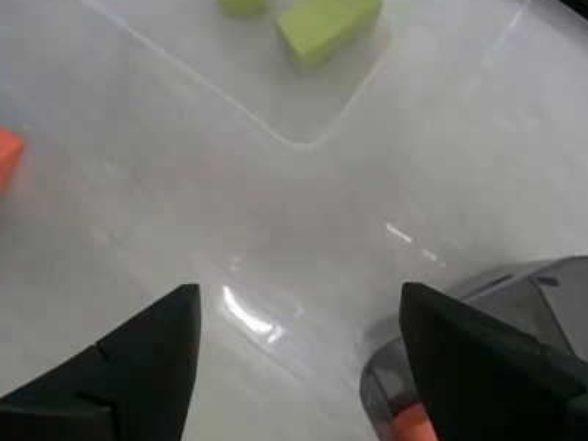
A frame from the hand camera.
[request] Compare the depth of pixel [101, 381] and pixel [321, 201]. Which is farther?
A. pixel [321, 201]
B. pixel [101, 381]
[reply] A.
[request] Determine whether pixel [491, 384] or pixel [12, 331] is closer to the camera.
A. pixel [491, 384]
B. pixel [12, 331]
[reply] A.
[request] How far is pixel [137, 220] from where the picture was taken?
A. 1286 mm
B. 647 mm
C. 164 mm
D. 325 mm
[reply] D.
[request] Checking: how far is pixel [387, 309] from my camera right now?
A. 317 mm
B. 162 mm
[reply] A.
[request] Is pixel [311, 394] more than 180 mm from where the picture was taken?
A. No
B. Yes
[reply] B.
